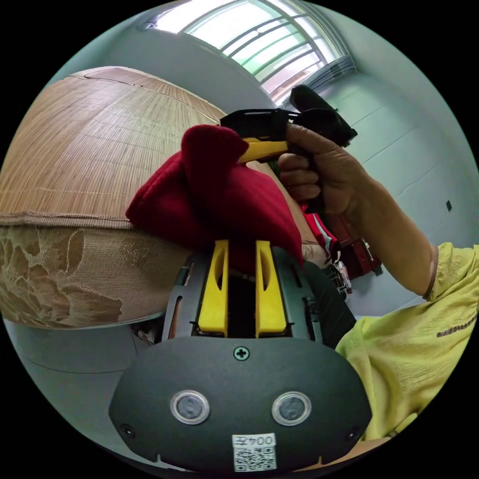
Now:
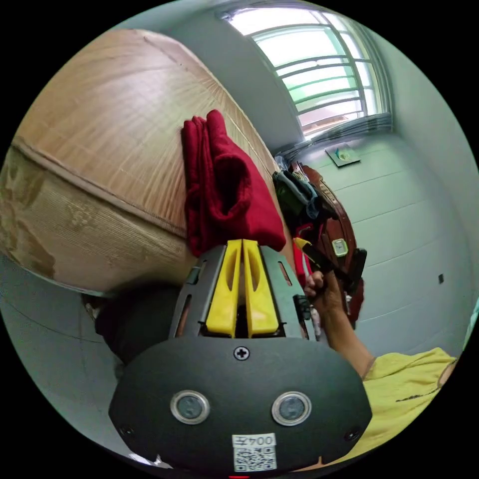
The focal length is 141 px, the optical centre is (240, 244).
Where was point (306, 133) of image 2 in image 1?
[275, 99]
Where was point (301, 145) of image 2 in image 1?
[275, 111]
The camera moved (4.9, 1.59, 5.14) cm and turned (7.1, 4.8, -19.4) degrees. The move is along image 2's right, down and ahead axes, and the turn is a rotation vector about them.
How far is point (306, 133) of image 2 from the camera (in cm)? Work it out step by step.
Same point in image 1: (275, 99)
Lens distortion: too large to triangulate
Estimated depth ≈ 216.3 cm
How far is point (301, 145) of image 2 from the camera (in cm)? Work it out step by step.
Same point in image 1: (275, 111)
Lens distortion: too large to triangulate
Estimated depth ≈ 218.5 cm
